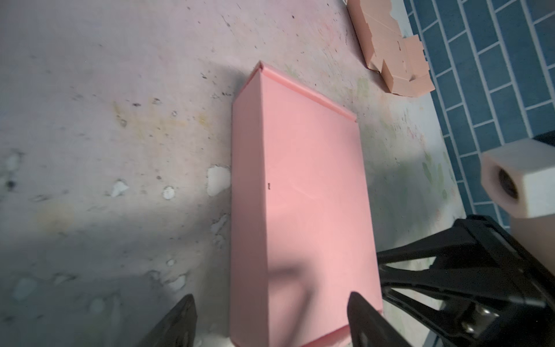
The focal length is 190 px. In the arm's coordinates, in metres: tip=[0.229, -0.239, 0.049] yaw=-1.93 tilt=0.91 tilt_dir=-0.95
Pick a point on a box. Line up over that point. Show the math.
Box: at (306, 195)
Spot straight below the gripper: (268, 302)
Gap right in the picture: about 0.026 m
Gap up in the picture: about 0.051 m
Picture right, in the arm's axes = (cos(yaw), sin(yaw)) = (cos(-1.93), sin(-1.93)) = (-0.352, -0.936)
Picture up, in the arm's axes = (-sin(yaw), cos(yaw)) = (0.936, -0.352)
Move = gap right * picture right + gap up * picture up = 0.026 * (-0.352, -0.936) + 0.051 * (0.936, -0.352) = (0.039, -0.042) m
Goal = tip + move = (0.229, -0.239) + (0.039, -0.042) = (0.268, -0.281) m
Distance to move = sqrt(0.039^2 + (-0.042)^2) = 0.057 m
Lined up before moving (within 0.02 m)? 0.057 >= 0.02, so no
